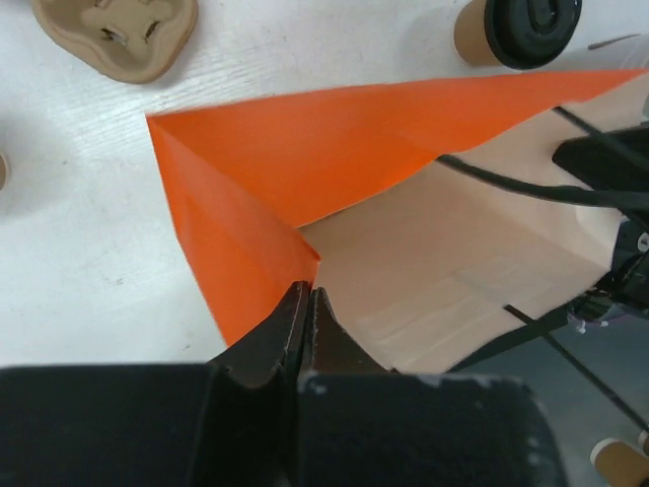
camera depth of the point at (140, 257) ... 424 mm
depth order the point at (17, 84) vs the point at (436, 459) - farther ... The point at (17, 84)
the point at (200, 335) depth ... 465 mm
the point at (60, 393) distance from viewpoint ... 32 mm
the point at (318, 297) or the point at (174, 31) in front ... The point at (318, 297)
